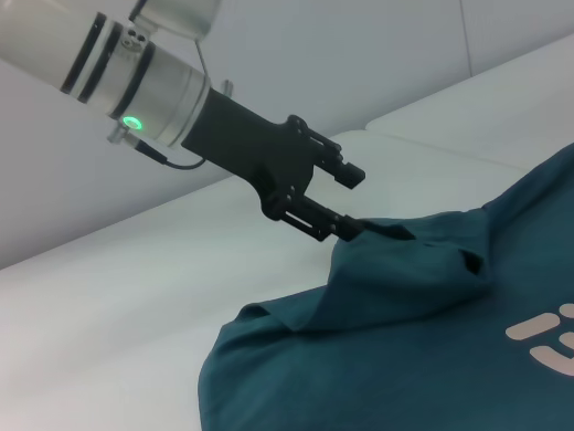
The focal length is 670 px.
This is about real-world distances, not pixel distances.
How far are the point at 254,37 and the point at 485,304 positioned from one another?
0.53 m

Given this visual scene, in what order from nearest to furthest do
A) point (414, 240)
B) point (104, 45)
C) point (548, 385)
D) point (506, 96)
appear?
1. point (548, 385)
2. point (104, 45)
3. point (414, 240)
4. point (506, 96)

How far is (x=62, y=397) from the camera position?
0.50 meters

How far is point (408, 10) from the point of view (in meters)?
0.93

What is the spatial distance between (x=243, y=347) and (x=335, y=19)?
1.830 feet

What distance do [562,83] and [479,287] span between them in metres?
0.49

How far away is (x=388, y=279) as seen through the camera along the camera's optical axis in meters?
0.46

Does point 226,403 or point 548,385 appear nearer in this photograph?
point 548,385

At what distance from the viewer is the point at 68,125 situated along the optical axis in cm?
79.6

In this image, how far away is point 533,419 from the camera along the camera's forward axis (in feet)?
1.15

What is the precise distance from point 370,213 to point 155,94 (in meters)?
0.28

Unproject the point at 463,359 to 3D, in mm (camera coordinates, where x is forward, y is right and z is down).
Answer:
(409, 107, 88)

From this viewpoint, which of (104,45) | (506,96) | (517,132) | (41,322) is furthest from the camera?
(506,96)

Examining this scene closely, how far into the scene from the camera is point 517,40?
1.02 meters

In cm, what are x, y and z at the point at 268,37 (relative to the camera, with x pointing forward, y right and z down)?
(86.5, -2.4, -23.1)

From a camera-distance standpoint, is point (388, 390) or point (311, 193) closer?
point (388, 390)

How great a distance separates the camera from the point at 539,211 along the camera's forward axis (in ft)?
1.82

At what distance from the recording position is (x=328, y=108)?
3.043ft

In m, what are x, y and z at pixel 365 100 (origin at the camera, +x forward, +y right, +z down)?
(0.946, 0.112, -0.163)

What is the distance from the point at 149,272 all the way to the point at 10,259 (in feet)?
0.81

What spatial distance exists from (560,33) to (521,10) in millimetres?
87

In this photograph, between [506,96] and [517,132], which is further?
[506,96]

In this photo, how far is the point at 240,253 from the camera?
2.129 ft
